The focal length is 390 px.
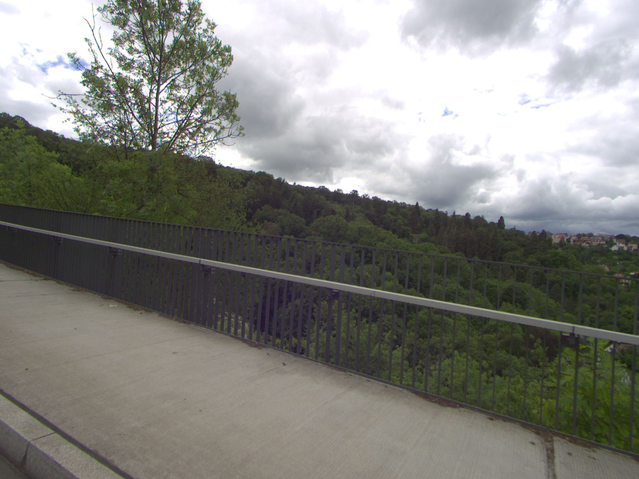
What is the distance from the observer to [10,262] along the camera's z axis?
8.50 metres

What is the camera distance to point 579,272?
10.8ft

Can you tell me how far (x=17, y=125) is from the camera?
1363 centimetres

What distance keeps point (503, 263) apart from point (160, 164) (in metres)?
6.99

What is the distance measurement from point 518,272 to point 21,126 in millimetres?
16462

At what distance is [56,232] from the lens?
7307mm

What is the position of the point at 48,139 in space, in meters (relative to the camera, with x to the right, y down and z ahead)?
(-8.03, -2.86, 11.40)

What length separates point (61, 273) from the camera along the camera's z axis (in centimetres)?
727

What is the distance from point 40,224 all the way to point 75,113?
3148 millimetres

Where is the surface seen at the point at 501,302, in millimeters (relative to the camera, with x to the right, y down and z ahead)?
(1649, 552, 3648)

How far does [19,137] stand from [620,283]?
17268 mm

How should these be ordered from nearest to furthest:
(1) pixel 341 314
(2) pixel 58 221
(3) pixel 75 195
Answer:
(1) pixel 341 314
(2) pixel 58 221
(3) pixel 75 195

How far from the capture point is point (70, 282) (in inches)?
278

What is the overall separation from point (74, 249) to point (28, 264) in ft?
6.41

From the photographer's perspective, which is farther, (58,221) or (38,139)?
(38,139)

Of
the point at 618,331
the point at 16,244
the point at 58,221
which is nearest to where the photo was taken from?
the point at 618,331

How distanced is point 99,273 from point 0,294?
137 cm

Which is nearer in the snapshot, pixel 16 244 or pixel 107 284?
pixel 107 284

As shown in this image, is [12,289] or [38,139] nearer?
[12,289]

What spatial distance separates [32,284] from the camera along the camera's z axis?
6688 mm

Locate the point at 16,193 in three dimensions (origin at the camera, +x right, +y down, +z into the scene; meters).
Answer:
(-9.81, -1.43, 12.35)

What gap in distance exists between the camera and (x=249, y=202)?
41.1ft

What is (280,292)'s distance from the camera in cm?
475
